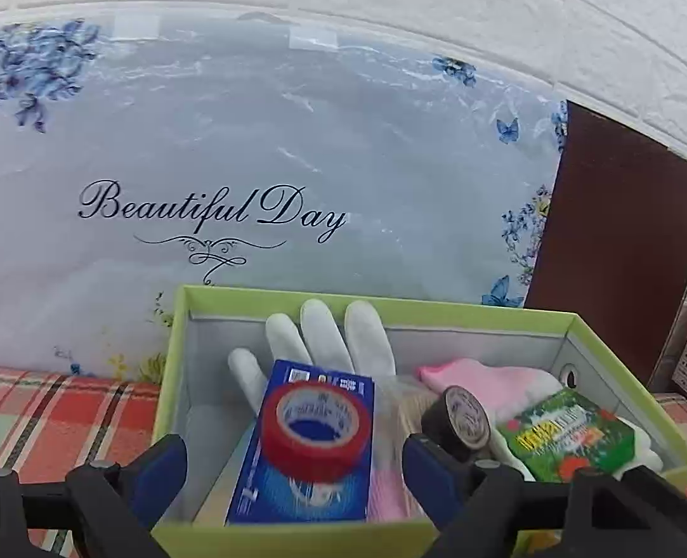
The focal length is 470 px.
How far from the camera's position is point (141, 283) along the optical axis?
301mm

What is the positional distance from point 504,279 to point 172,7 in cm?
30.3

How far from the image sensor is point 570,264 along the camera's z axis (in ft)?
1.162

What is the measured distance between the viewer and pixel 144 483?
9.3 cm

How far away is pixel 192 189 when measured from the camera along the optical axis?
28.2 cm

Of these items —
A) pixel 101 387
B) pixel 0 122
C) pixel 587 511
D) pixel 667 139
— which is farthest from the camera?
pixel 667 139

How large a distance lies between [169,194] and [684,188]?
433 millimetres

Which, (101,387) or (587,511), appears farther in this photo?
(101,387)

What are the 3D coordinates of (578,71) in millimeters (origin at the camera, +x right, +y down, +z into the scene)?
(189, -168, 316)

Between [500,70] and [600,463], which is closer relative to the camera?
[600,463]

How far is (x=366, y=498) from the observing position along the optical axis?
0.182 m

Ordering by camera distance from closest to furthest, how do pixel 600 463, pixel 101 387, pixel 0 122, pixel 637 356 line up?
pixel 600 463 < pixel 0 122 < pixel 101 387 < pixel 637 356

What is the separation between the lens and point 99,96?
247 millimetres

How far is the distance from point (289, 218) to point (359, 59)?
0.366ft

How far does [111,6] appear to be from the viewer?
0.806ft

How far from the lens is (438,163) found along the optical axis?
304 millimetres

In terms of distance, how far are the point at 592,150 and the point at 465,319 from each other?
0.170 metres

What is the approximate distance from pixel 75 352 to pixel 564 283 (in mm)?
392

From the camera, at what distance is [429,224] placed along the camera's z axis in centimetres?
31.9

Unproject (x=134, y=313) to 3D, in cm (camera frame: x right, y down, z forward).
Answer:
(-14.6, 2.3, 30.9)

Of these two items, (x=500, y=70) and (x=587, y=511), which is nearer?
(x=587, y=511)

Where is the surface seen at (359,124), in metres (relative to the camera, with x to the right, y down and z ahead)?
(0.012, -0.097, 0.285)

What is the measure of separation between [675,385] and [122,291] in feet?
1.860
